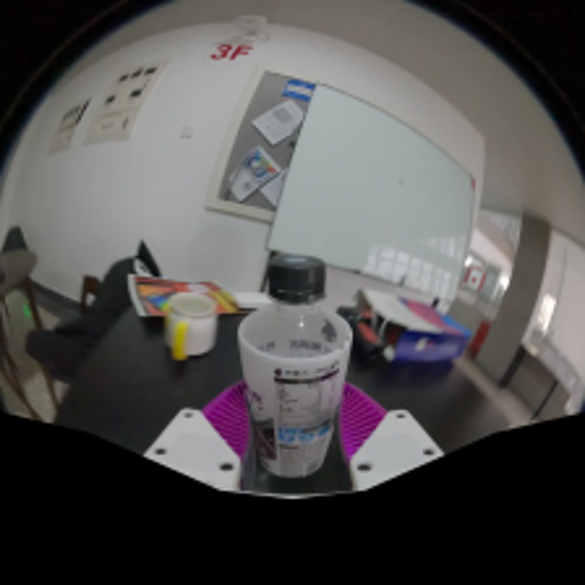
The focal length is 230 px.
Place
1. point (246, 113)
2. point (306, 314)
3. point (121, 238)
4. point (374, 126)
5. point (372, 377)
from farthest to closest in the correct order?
point (121, 238) > point (246, 113) > point (374, 126) > point (372, 377) > point (306, 314)

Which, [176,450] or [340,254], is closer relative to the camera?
[176,450]

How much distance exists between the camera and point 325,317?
0.376 feet

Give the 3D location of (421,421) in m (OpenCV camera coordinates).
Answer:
(0.253, 0.255, 0.339)

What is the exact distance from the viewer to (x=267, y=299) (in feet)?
2.112

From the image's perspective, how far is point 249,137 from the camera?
108.1 cm

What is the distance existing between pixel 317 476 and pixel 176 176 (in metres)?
1.468

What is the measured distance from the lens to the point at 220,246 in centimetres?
130.4

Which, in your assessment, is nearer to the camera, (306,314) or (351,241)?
(306,314)

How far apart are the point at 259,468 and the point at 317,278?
0.800ft

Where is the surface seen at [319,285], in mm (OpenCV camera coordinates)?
(13, -3, 107)

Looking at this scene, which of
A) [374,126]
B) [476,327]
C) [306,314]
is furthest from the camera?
[476,327]

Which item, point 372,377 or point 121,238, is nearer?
point 372,377

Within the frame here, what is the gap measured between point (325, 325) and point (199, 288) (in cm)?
59.5

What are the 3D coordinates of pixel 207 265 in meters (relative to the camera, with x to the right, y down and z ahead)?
(-0.521, -0.163, 1.326)

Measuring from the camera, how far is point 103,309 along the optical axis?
0.478 m

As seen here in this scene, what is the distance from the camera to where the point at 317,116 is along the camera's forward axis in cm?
80.1

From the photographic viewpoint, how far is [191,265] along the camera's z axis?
1307 mm

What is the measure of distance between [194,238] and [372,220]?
0.995m

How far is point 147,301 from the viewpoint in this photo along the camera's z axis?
0.462m

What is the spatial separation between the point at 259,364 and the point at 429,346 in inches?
26.18

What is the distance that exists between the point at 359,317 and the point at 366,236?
49.4 centimetres

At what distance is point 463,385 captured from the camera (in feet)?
1.646
